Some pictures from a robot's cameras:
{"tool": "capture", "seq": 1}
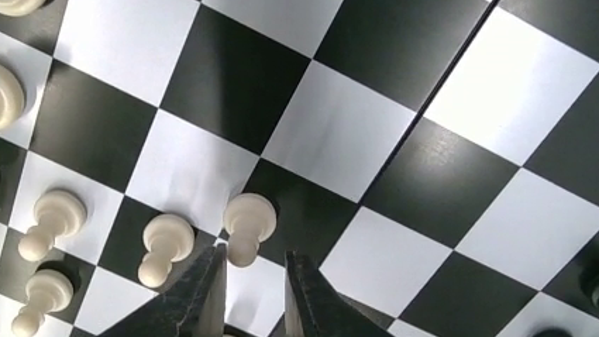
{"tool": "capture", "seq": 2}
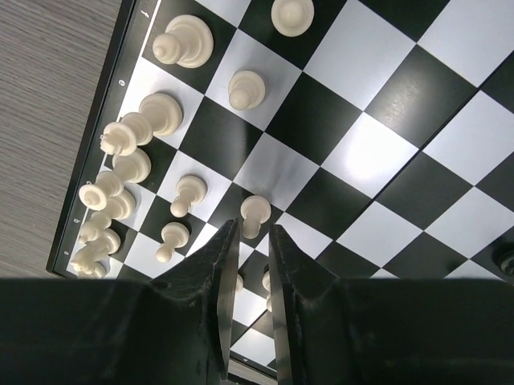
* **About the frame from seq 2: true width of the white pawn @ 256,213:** 1.4 cm
